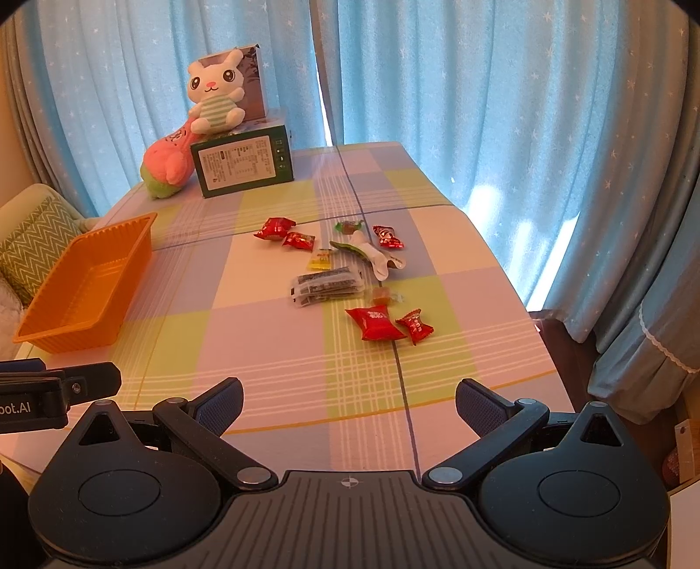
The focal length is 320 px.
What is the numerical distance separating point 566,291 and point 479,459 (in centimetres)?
139.5

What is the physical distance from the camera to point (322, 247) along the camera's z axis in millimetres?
485

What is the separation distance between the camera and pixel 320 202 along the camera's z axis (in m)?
0.58

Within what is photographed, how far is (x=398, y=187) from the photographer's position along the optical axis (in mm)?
608

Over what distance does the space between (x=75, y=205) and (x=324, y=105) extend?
1353 mm

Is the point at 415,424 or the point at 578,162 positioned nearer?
the point at 415,424

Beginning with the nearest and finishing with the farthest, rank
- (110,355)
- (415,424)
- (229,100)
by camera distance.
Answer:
(415,424)
(110,355)
(229,100)

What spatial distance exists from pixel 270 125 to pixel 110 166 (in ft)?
3.35

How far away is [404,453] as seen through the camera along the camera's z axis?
26.0cm

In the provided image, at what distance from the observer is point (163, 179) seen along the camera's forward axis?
2.078 ft

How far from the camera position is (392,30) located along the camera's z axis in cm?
63.5

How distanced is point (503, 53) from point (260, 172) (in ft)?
2.38

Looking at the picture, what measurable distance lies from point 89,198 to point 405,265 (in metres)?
1.61

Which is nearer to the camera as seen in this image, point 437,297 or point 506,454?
point 506,454

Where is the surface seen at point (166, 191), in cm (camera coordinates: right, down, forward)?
(-43.9, -26.7, 66.8)

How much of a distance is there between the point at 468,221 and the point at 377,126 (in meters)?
0.54

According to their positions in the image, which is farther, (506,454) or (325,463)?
(325,463)

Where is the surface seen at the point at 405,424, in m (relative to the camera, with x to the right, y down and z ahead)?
(0.051, 0.110, 0.280)

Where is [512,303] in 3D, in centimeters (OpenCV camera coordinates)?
(20.3, 0.0, 37.3)

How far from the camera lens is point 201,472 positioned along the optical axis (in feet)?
0.18

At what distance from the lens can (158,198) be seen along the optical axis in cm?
69.2

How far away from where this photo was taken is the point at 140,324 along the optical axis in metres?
0.39

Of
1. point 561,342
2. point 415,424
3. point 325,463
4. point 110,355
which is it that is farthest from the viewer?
point 561,342
